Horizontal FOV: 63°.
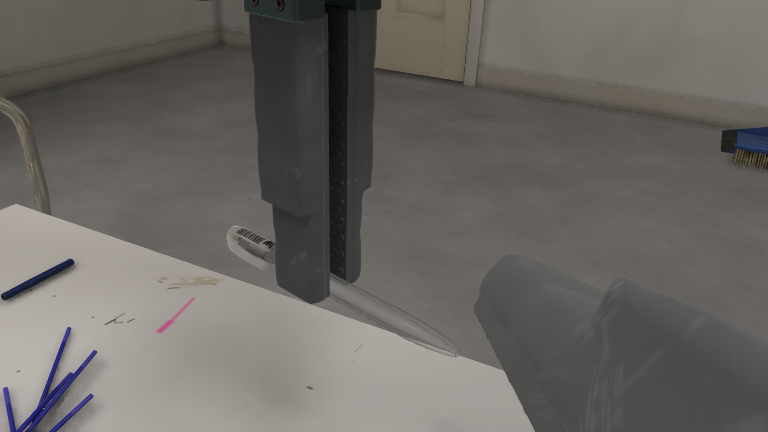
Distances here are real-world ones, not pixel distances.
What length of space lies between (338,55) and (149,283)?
326 mm

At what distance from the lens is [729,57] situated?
2162mm

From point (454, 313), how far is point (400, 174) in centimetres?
65.5

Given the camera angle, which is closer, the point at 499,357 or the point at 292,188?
the point at 499,357

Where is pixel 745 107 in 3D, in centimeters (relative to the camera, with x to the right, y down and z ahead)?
(125.5, -37.7, 219.1)

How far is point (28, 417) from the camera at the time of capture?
35.2 cm

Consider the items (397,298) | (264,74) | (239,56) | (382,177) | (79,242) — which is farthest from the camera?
(239,56)

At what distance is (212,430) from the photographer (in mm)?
363

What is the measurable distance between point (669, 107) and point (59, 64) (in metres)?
2.271

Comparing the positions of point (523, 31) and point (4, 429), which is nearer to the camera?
point (4, 429)

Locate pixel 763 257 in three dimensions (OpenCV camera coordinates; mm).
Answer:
(841, 92, 1398)

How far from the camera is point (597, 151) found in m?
1.967

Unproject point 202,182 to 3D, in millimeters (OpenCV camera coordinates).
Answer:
(-473, -87, 1644)

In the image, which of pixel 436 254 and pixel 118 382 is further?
pixel 436 254

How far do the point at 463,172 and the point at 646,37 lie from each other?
3.297 ft

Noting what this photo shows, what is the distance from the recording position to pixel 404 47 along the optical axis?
2.699 meters

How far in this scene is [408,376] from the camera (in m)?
0.410

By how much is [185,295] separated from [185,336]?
0.170ft

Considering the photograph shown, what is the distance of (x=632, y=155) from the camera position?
1947 millimetres

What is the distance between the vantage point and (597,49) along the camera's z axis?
7.696 feet

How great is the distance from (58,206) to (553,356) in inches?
64.29

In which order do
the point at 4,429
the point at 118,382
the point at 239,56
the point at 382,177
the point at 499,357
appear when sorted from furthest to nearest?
the point at 239,56 > the point at 382,177 > the point at 118,382 > the point at 4,429 > the point at 499,357

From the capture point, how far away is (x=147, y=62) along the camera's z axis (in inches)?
108.33
